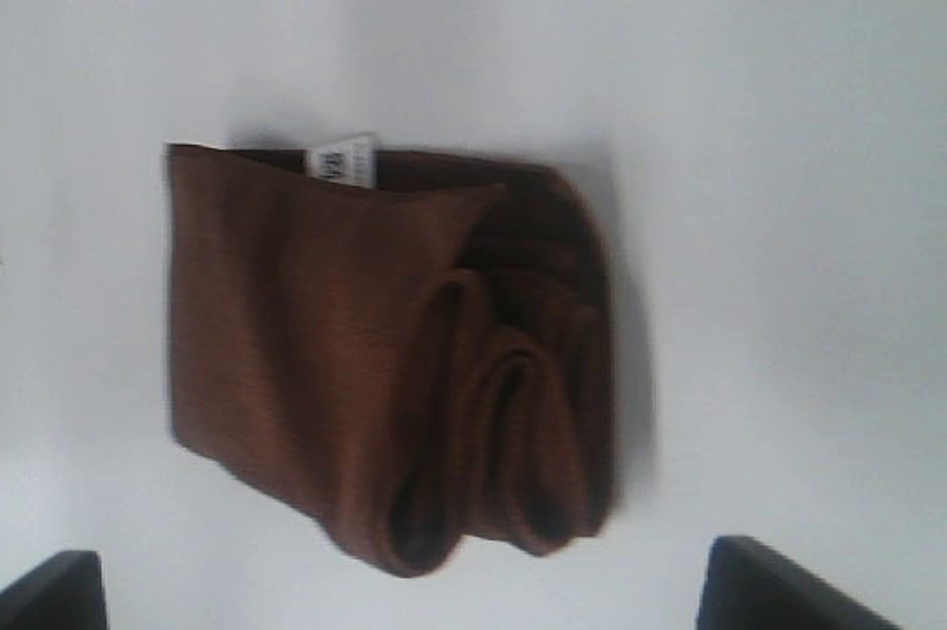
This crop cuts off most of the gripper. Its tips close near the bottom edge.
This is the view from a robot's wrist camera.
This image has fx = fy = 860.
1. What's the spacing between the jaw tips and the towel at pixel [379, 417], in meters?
0.128
